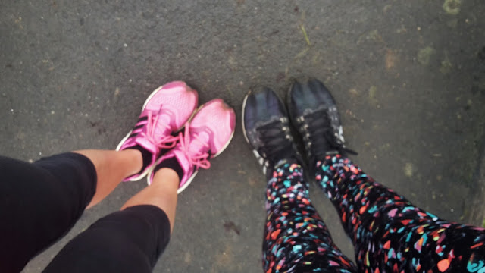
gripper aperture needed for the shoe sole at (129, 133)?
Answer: 106 millimeters
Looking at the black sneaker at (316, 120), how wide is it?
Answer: 107 millimeters
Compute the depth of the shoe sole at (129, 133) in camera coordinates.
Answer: 949 millimeters
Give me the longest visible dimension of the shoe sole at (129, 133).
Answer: 264 millimeters
